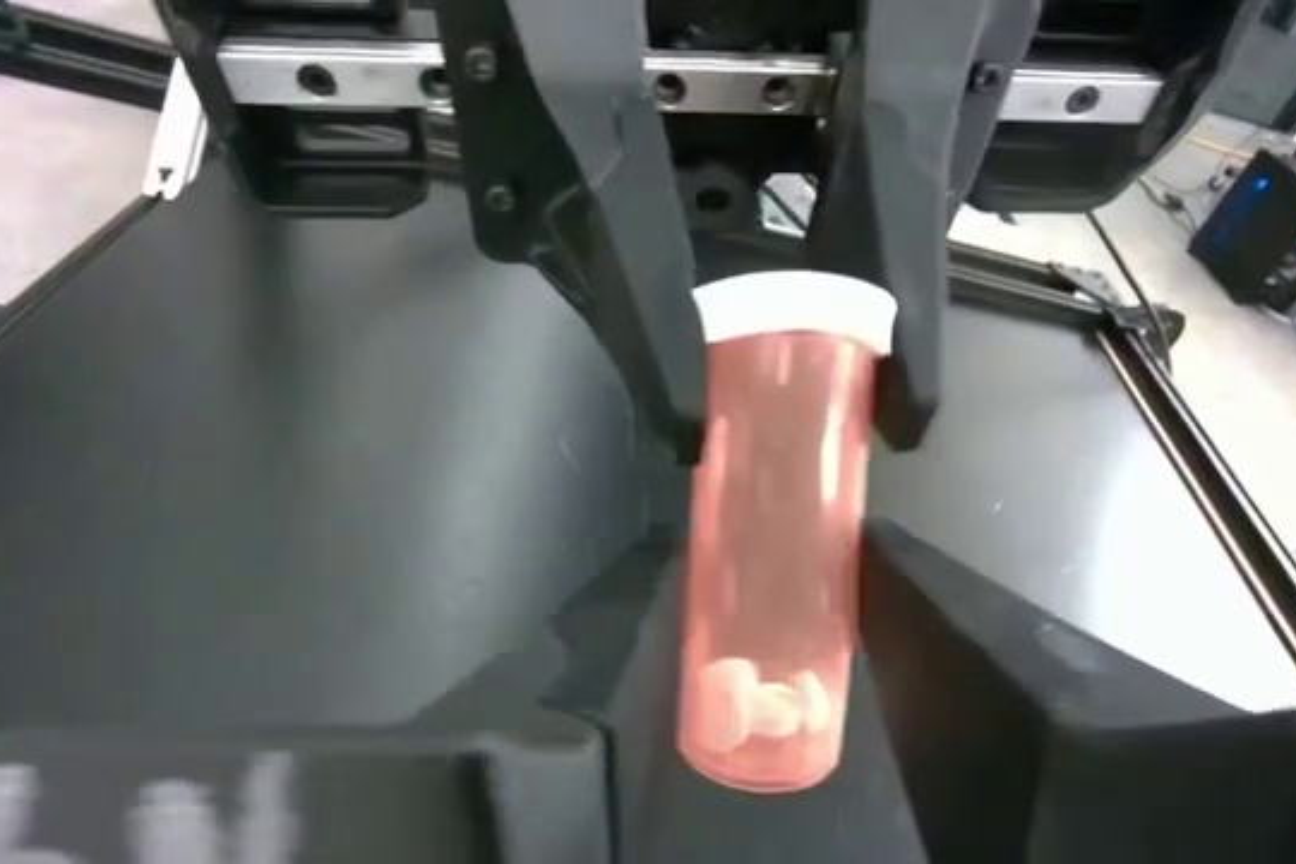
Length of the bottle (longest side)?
6.7 centimeters or so.
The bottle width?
Something like 2.2 centimeters.
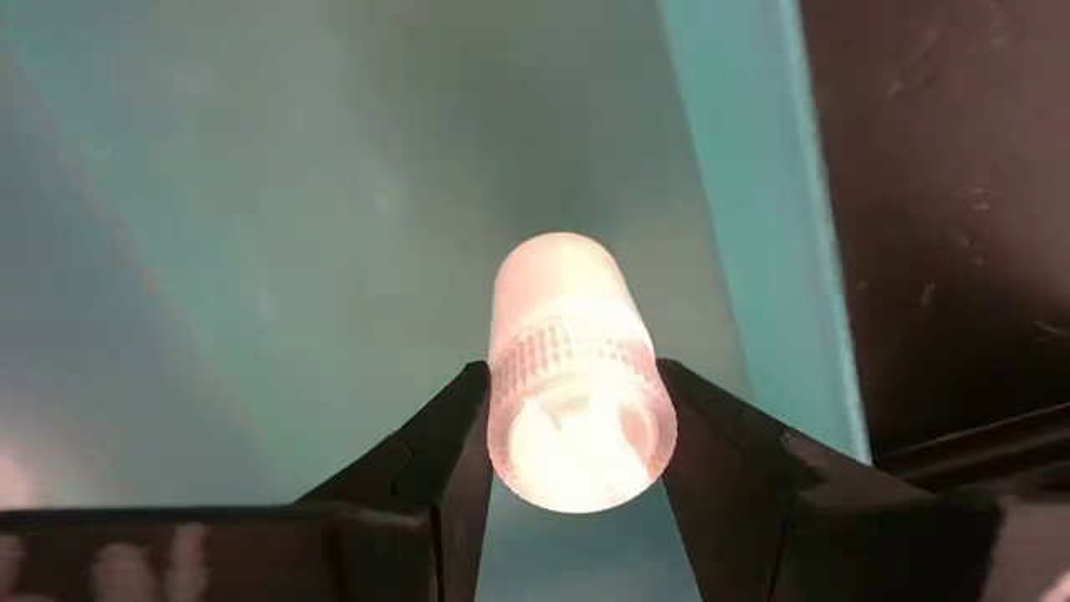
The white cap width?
Something like 3.0 centimeters.
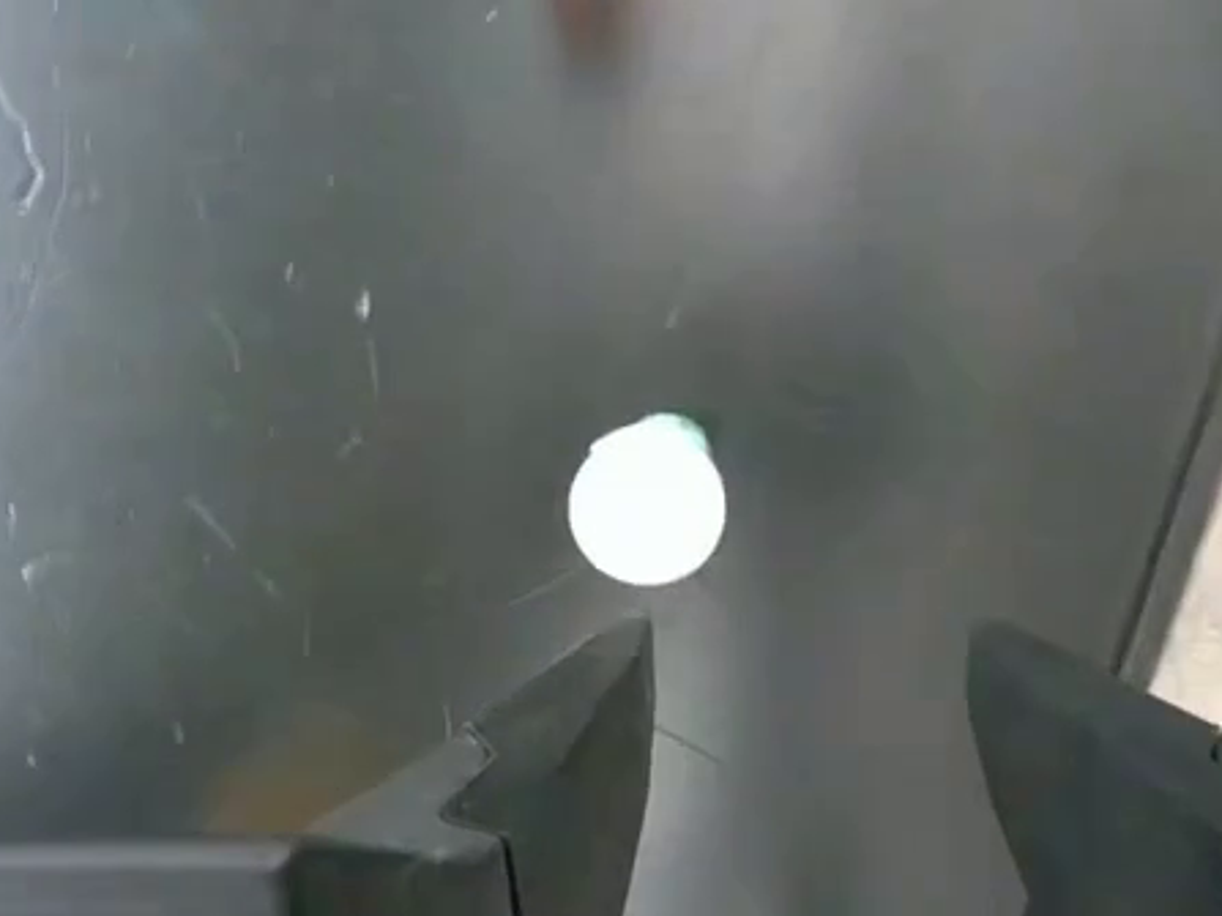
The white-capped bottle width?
Something like 2.8 centimeters.
